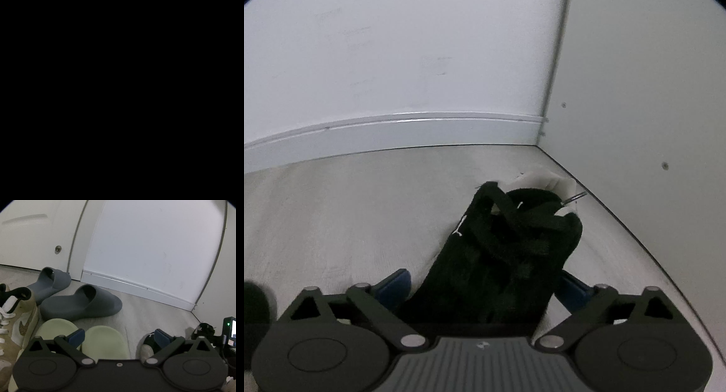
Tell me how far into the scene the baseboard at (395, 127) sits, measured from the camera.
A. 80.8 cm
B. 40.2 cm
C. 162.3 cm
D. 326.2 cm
B
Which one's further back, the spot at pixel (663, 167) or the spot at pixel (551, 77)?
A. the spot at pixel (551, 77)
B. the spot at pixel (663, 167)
A
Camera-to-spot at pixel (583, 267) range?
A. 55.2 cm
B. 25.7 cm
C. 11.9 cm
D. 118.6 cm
B
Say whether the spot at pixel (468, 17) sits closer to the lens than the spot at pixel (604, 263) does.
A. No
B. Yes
A
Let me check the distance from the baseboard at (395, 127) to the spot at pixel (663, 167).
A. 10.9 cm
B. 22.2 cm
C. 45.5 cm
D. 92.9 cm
C
